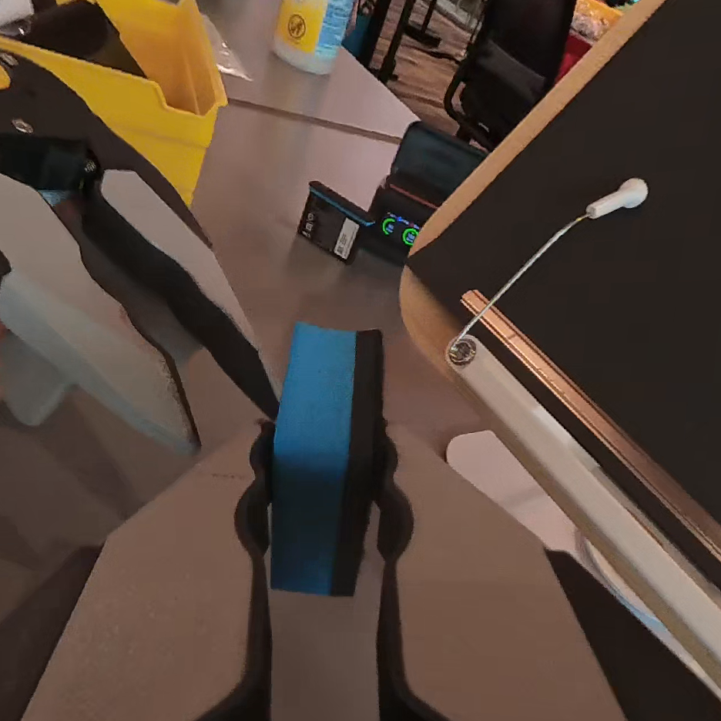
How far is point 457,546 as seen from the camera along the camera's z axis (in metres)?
0.092

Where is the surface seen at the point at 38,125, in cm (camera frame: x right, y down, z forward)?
(-10.1, -6.9, 20.7)

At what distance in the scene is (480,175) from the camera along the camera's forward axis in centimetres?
31.4

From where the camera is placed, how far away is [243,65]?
80.4cm

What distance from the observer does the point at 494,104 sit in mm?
2684

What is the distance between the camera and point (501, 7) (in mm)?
2662

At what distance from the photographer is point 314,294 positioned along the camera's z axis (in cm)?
45.2

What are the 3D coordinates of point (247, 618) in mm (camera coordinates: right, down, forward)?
(-15, 35, 76)

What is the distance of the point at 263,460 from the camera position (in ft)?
0.391

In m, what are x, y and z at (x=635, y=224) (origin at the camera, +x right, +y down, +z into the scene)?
(0.107, -0.048, 0.267)

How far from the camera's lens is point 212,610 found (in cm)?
7.7

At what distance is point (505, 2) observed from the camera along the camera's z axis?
2630mm
